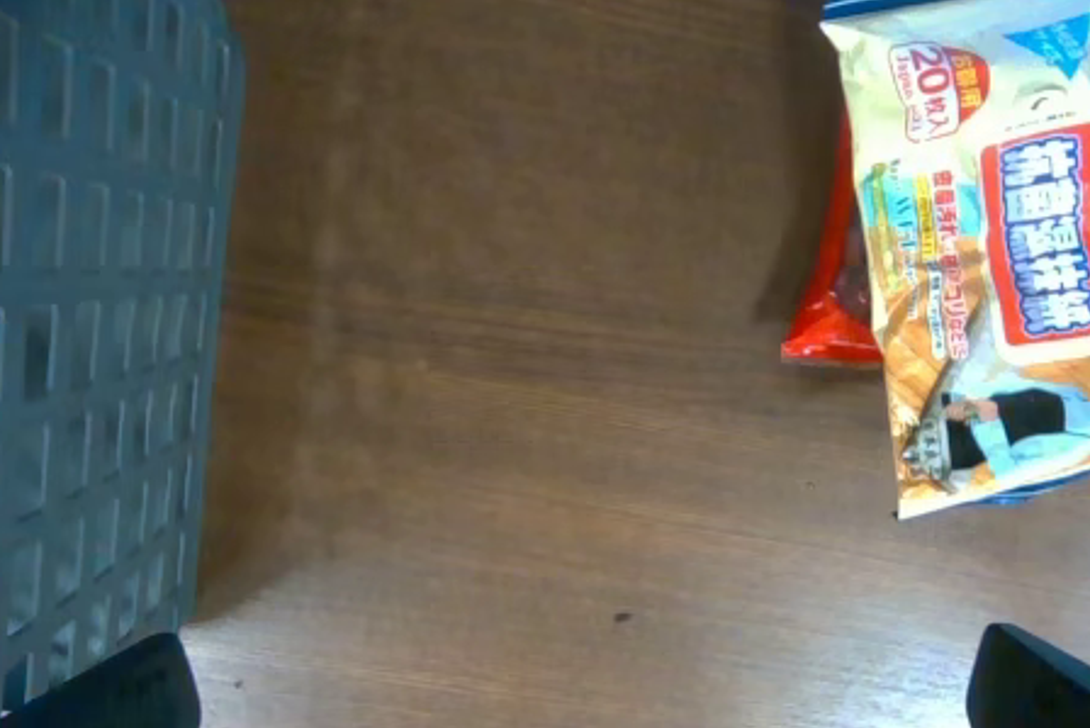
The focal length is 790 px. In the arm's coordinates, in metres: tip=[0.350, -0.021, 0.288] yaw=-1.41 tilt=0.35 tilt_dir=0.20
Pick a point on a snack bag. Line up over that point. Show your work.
Snack bag: pixel (1037, 393)
Going straight down, the gripper lands at: (594, 397)
Error right in the picture ≈ 0.175 m
Error up in the picture ≈ 0.014 m
Picture right, in the arm's axes = (cos(yaw), sin(yaw)) = (cos(-1.41), sin(-1.41)) = (0.160, -0.987)
Picture up, in the arm's axes = (-sin(yaw), cos(yaw)) = (0.987, 0.160)
Move = error right × picture right + error up × picture up = 0.175 × (0.160, -0.987) + 0.014 × (0.987, 0.160) = (0.042, -0.170) m
Goal = tip + move = (0.350, -0.021) + (0.042, -0.170) = (0.392, -0.191) m
Length of the move = √(0.042² + (-0.170)²) = 0.175 m
Lined up to begin with (within 0.02 m)? 0.175 ≥ 0.02, so no
